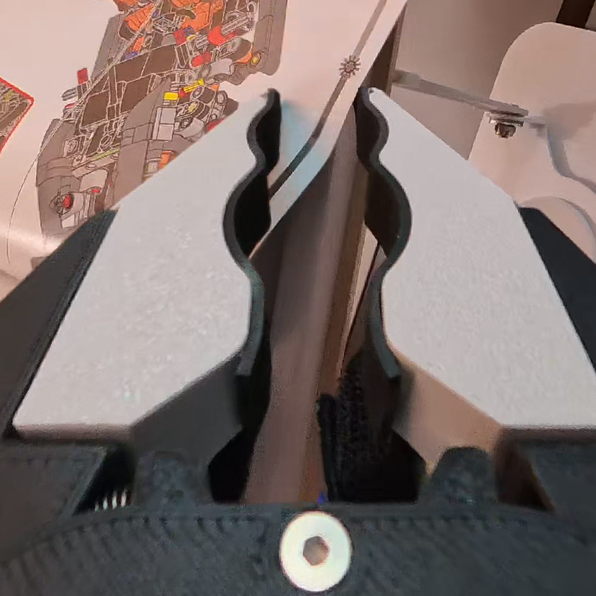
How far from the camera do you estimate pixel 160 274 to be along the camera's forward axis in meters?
0.084

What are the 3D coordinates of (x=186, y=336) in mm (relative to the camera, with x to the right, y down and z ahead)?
(-14, 4, 77)

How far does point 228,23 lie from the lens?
14.8 cm

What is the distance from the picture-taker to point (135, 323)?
7.9cm

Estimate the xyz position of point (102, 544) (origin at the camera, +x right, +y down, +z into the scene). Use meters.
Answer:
(-0.017, 0.020, 0.057)

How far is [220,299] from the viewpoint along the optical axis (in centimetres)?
8.1

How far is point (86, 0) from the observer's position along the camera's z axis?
167 mm

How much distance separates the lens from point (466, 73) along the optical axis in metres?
0.347

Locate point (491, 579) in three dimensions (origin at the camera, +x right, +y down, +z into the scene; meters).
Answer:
(0.016, 0.022, 0.054)

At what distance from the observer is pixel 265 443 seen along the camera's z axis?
0.612ft

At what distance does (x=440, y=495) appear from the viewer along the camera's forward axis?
6.2 cm

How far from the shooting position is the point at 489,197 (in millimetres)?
94
